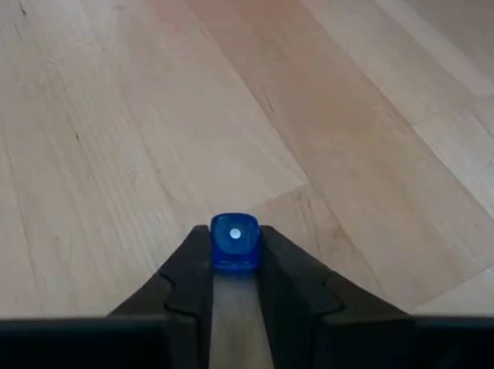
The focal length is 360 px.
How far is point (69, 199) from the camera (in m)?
0.112
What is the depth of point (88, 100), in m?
0.129
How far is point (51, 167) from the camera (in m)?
0.117
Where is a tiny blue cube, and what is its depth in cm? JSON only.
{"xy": [234, 232], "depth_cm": 9.5}
